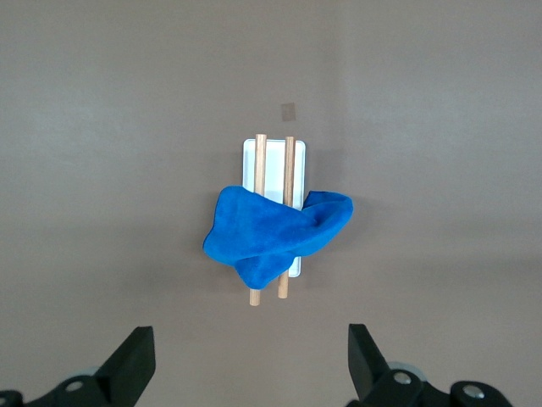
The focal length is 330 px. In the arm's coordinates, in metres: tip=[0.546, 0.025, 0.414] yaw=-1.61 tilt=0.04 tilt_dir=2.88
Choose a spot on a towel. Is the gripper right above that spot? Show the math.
Towel: pixel (257, 236)
Where the gripper would land: (267, 227)
Gap right in the image ≈ -0.015 m
Gap up in the image ≈ -0.011 m
Image right, in the arm's axes = (cos(yaw), sin(yaw)) = (cos(-1.61), sin(-1.61)) = (-0.039, -0.999)
Image up, in the arm's axes = (-sin(yaw), cos(yaw)) = (0.999, -0.039)
Move = gap right × image right + gap up × image up = -0.015 × (-0.039, -0.999) + (-0.011) × (0.999, -0.039) = (-0.010, 0.015) m
Target = tip + move = (0.546, 0.025) + (-0.010, 0.015) = (0.536, 0.040) m
Length of the move = √((-0.010)² + 0.015²) = 0.018 m
Lined up (within 0.02 m)? 0.018 < 0.02, so yes
